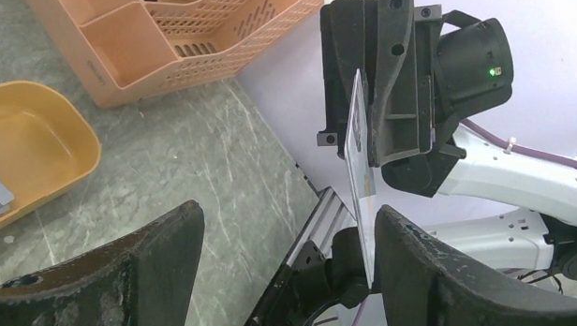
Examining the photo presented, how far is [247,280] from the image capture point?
0.522m

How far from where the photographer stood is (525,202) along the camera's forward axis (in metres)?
0.409

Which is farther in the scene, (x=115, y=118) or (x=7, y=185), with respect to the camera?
(x=115, y=118)

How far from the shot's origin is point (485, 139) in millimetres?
394

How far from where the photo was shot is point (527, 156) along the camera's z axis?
1.315 ft

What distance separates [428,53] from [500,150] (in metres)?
0.185

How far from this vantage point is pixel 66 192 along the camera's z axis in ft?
1.278

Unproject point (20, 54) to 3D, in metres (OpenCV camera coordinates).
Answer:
(-0.278, -0.112, 0.427)

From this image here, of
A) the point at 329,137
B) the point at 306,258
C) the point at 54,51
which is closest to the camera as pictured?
the point at 329,137

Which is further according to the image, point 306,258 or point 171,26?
point 306,258

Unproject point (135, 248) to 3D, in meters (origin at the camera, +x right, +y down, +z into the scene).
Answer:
(-0.036, 0.020, 0.097)

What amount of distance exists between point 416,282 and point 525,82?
681mm

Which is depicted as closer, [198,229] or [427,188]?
[198,229]

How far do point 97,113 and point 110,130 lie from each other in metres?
0.023

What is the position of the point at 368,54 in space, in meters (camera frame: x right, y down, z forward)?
(0.048, -0.064, 0.237)

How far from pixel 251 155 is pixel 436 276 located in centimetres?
59.6

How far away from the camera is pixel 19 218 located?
34.9cm

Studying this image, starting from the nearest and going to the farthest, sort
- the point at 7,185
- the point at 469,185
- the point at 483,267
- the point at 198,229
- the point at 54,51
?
the point at 483,267, the point at 198,229, the point at 7,185, the point at 469,185, the point at 54,51

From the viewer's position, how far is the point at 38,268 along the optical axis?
0.342 meters

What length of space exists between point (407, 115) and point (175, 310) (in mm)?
177

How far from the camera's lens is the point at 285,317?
1.728ft

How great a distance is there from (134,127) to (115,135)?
32mm

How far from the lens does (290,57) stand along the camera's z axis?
754 millimetres
